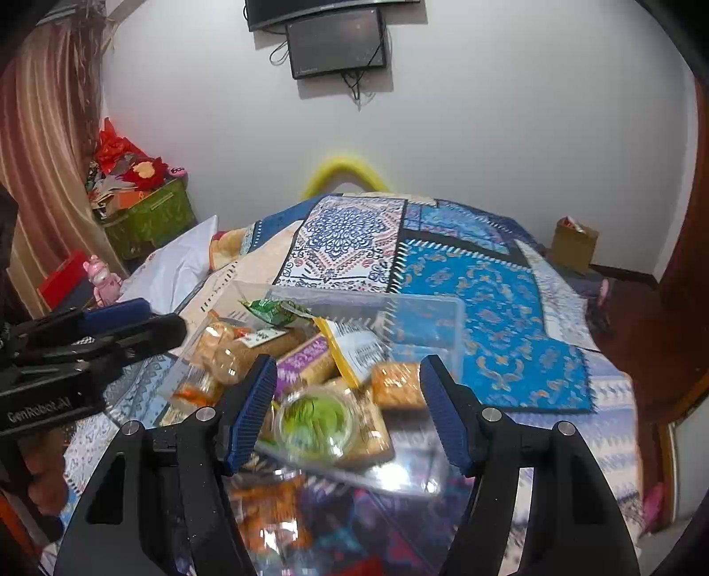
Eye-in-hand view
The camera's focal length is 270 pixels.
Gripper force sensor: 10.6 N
**Question:** From the camera's point of view, how much farther is the point located at (275, 310) than the yellow-and-white packet located at (355, 350)? A rough figure will do. Say it as you would aloud.
**Answer:** four centimetres

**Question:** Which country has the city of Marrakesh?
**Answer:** Morocco

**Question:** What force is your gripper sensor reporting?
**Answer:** My gripper force sensor is reporting 10.6 N.

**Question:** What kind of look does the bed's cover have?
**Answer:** Patchwork of ornate printed patterns

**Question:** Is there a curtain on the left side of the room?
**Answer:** Yes, a striped curtain hangs on the left.

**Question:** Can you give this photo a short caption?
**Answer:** A gripper reaches towards a clear plastic box of packaged snacks on a patterned bed.

